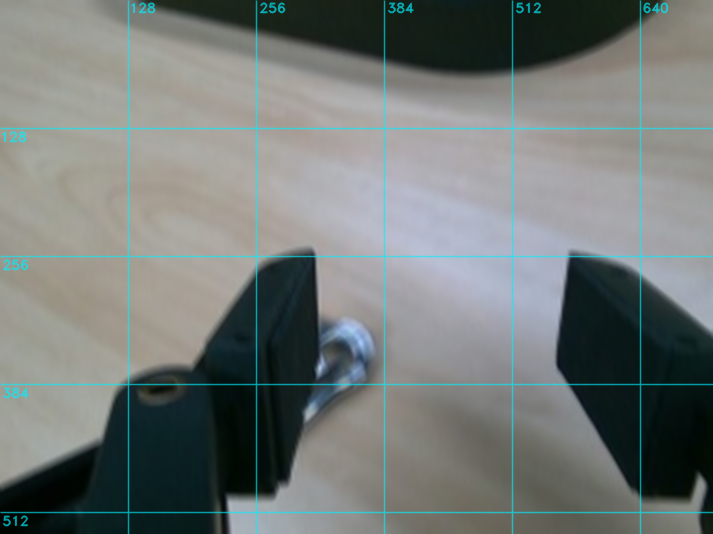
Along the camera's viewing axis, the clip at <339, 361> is 5.9 inches out.
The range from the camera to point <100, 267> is 7.7 inches.
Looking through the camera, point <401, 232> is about 6.6 inches away.
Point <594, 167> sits 6.3 inches from the camera.
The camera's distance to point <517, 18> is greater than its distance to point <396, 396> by 0.9 inches.
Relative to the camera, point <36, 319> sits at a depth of 7.6 inches.
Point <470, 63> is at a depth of 7.3 inches.
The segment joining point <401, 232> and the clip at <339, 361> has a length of 1.8 inches.
